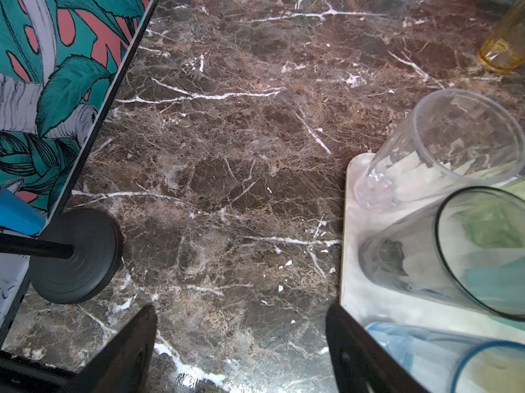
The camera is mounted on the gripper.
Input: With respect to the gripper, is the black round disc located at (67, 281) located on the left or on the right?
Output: Left.
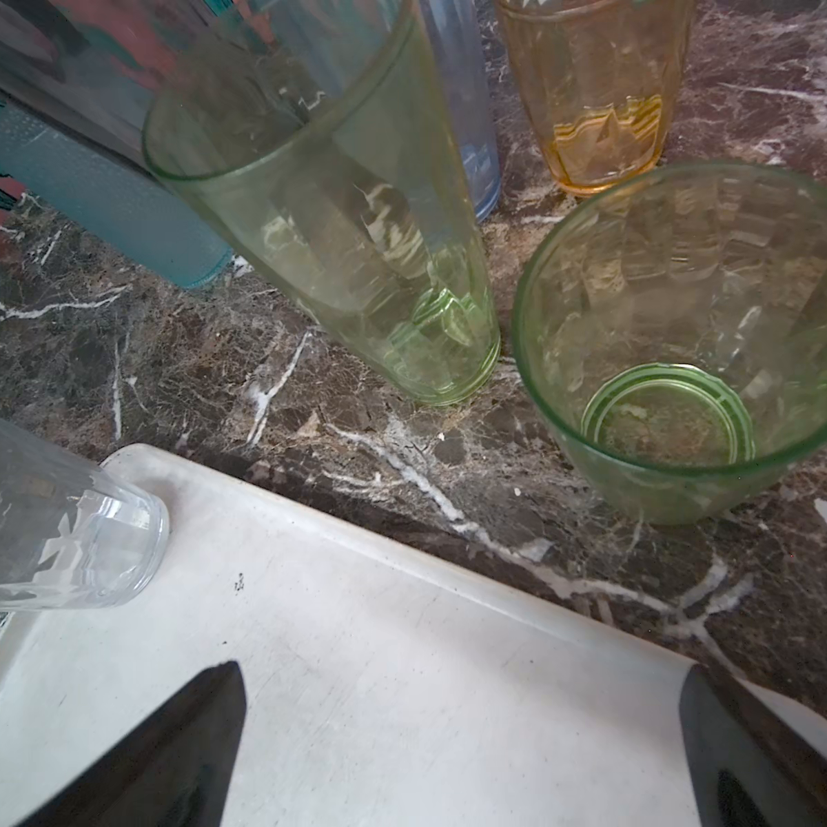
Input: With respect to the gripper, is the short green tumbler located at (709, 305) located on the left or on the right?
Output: Right.
